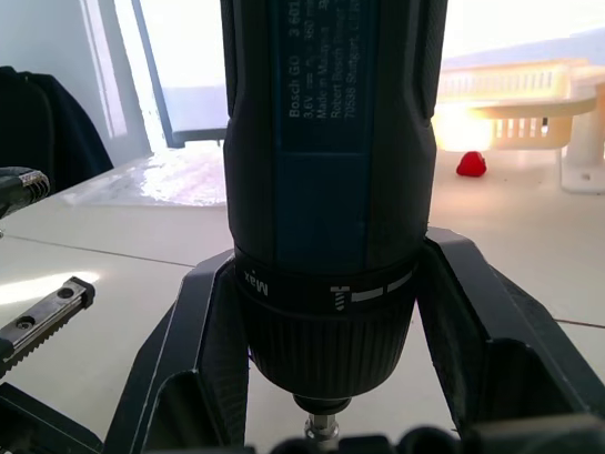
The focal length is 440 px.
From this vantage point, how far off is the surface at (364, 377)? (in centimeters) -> Roughly 8.8 cm
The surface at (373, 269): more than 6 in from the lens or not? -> No
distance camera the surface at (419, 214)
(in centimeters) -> Roughly 7.4 cm
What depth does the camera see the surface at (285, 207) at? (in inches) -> Roughly 2.7 in
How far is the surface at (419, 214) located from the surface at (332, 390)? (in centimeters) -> Roughly 4.0 cm
